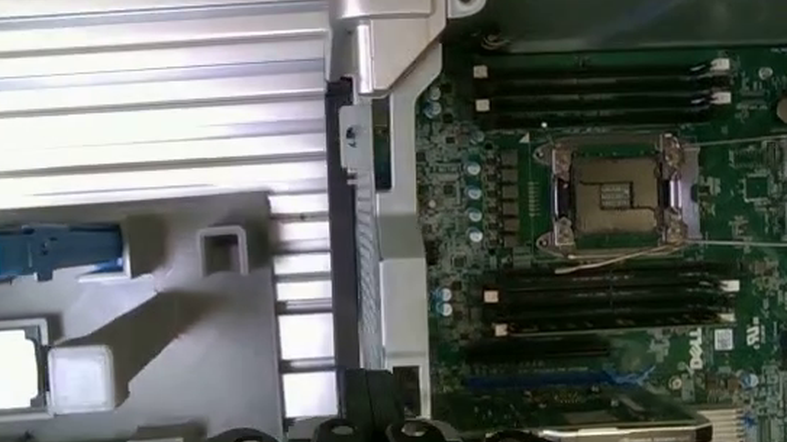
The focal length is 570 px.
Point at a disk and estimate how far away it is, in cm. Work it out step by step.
Position in the image: (52, 252)
Edges: (53, 224), (54, 271)
Span in pixels = √((54 − 53)² + (271 − 224)²) = 47 px
True span ≈ 2.2 cm
Distance from the camera = focal length × true span ÷ span in pixels = 570 × 2.2 ÷ 47 = 26.7 cm
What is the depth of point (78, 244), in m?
0.280
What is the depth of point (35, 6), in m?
0.374
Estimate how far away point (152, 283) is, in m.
0.371
